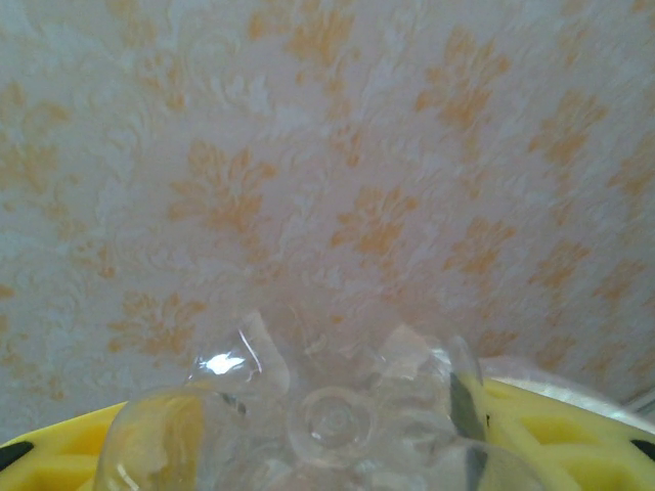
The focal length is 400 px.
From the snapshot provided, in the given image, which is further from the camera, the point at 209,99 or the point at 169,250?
the point at 169,250

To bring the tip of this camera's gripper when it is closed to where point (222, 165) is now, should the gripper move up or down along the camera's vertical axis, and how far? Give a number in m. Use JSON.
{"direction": "up", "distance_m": 0.075}

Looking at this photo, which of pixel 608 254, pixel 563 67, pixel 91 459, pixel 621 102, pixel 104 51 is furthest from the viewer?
pixel 608 254

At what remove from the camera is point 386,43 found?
0.634 ft

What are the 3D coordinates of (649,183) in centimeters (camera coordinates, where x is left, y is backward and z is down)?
(-25.7, -31.4, -5.0)

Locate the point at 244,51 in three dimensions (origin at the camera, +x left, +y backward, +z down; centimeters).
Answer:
(3.4, -17.5, -8.5)

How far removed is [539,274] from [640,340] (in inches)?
9.31

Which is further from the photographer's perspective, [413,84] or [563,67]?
[563,67]

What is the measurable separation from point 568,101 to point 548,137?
0.02 meters

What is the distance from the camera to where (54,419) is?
24.5 cm

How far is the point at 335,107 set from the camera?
20.1cm

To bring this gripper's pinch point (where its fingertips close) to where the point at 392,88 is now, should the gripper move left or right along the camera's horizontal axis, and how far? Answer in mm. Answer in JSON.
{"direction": "right", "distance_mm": 35}

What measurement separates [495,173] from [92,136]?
227 millimetres

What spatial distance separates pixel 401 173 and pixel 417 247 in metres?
0.06

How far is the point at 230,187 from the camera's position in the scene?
0.20 meters

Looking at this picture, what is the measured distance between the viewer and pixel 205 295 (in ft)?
0.76

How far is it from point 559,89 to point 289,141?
6.64 inches

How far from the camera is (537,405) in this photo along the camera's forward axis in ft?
0.24

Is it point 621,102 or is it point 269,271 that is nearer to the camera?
point 269,271

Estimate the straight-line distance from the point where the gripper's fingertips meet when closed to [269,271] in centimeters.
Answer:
14.9

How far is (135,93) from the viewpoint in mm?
170

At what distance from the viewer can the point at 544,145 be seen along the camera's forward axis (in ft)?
0.85

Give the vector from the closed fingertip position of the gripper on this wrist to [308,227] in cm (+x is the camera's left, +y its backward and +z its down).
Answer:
(0.9, -13.8, -4.6)

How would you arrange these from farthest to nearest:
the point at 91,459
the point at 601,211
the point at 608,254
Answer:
the point at 608,254, the point at 601,211, the point at 91,459

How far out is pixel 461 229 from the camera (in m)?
0.27

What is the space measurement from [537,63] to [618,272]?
242 mm

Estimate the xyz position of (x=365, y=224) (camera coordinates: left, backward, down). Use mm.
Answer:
(-26, -244, -13)
